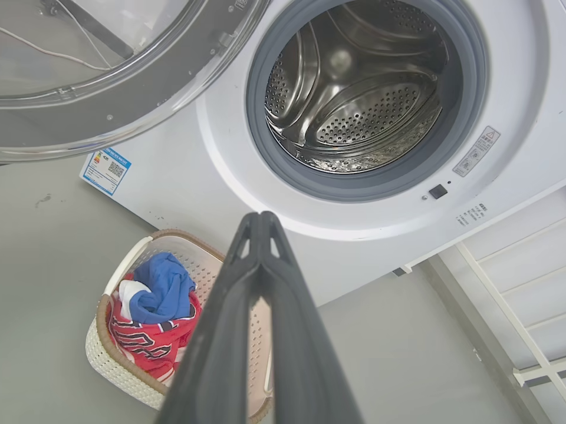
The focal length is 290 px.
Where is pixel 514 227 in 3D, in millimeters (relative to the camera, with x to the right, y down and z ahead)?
(1285, 84, 1652)

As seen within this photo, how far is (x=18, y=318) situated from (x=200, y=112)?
0.417 m

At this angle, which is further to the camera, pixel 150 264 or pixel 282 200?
pixel 282 200

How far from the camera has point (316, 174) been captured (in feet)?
1.751

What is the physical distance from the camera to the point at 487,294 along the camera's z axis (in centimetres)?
167.7

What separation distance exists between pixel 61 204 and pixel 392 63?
813mm

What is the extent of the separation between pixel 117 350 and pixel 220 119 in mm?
360

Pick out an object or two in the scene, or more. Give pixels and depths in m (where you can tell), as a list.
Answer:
- white rack (554,277): 1.445 m
- bulging clear glass bowl (36,71)
- white laundry basket (112,358): 0.327 m
- white washing machine (354,236): 0.571 m

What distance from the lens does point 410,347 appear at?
1.118 meters

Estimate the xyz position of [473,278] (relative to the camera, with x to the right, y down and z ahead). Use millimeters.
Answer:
(1104, 387, 1738)

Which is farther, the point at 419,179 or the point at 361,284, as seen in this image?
the point at 361,284

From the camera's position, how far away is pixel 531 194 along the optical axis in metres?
0.472

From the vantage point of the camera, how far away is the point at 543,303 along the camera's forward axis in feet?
4.829

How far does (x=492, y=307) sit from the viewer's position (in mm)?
1656

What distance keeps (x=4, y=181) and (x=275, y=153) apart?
19.79 inches

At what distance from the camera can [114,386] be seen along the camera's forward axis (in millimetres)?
431

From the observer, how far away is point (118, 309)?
0.372 meters

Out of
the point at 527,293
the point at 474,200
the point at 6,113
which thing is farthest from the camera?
the point at 527,293
